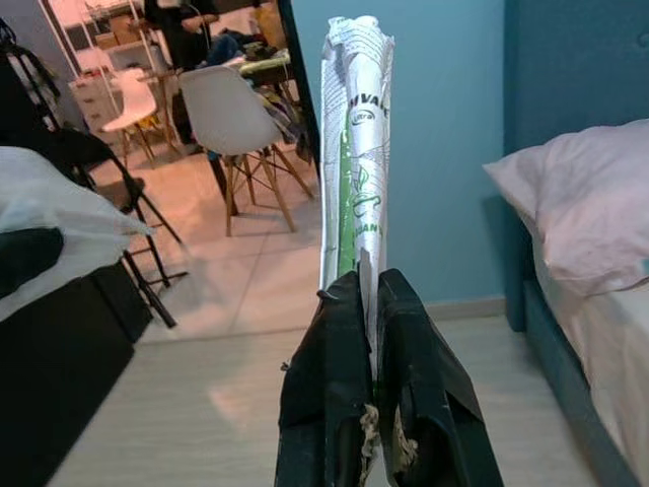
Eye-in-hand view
Find the distance between the surface at (611, 444) and the camera. Measure in millimetres. -> Approximately 630 millimetres
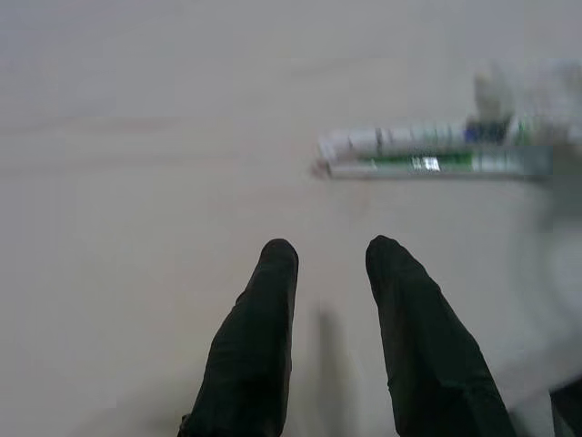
Find the distance between the surface at (186, 129) and the camera. Measure in millimetres. -> Approximately 273 millimetres
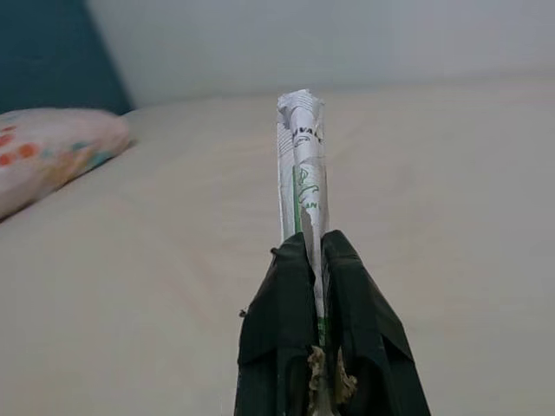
Find the distance between the surface at (269, 28) and the camera. Measure in millimetres. -> Approximately 830 millimetres
